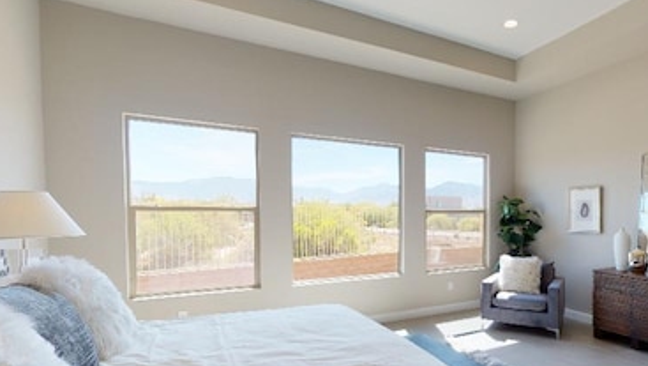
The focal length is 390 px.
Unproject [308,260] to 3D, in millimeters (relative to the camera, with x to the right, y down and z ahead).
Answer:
(-117, 874, 4398)

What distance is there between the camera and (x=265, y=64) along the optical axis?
14.2 ft

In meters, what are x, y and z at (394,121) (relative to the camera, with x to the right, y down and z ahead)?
(0.89, -0.71, 4.71)

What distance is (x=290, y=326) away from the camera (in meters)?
2.16

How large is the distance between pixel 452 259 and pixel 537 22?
2922 millimetres

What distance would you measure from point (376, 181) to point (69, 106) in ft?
9.25

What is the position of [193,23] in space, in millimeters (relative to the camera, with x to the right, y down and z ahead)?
(-1040, -1349, 4012)

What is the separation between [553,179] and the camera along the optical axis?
4.60 m

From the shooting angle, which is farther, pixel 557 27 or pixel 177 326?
pixel 557 27

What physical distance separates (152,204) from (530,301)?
381 centimetres

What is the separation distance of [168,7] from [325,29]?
124 cm

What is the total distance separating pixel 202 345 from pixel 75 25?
10.1 ft

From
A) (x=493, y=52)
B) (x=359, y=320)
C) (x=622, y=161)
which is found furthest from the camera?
(x=493, y=52)

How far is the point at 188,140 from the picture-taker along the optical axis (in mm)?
4192

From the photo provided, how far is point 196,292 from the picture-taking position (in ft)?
13.2

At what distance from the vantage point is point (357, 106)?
4.59 meters

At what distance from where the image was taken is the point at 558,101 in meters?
4.60

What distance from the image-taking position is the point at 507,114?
17.2ft

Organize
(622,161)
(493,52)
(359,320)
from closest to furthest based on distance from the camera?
(359,320), (622,161), (493,52)

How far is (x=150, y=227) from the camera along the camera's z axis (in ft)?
13.3

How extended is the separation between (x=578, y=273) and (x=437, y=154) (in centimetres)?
232

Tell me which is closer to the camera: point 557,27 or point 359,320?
point 359,320

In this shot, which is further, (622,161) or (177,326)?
(622,161)
